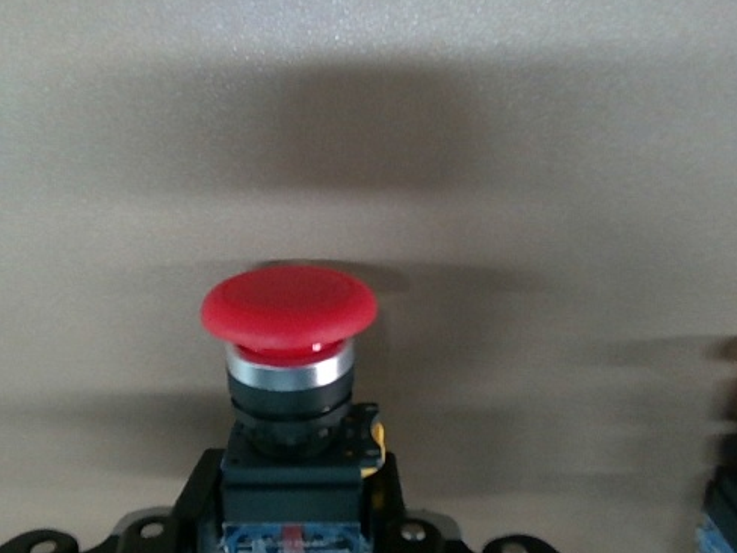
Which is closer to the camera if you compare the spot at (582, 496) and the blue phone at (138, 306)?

This photo doesn't show any blue phone.

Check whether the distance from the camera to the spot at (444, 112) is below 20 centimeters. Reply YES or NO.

YES

